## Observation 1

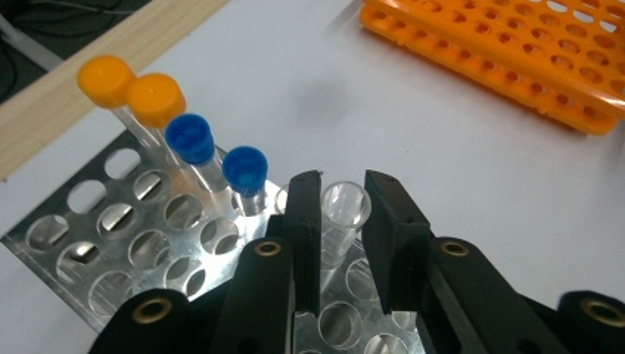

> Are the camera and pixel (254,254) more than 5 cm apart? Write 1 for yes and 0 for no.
1
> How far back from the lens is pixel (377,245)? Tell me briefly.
Close to 9 cm.
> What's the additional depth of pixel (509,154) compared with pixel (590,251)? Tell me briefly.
Something like 3 cm.
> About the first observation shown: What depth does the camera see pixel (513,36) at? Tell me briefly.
Close to 26 cm.
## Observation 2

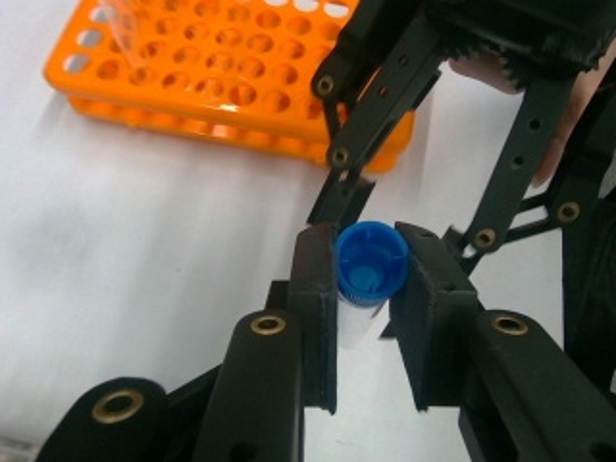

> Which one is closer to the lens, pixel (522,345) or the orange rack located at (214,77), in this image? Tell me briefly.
Pixel (522,345) sits closer.
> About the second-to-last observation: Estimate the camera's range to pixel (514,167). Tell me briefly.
26 cm from the camera.
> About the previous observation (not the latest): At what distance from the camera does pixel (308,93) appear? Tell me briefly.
29 cm from the camera.
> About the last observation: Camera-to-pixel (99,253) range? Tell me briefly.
About 28 cm.
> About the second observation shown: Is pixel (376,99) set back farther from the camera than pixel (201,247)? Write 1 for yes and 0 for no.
0
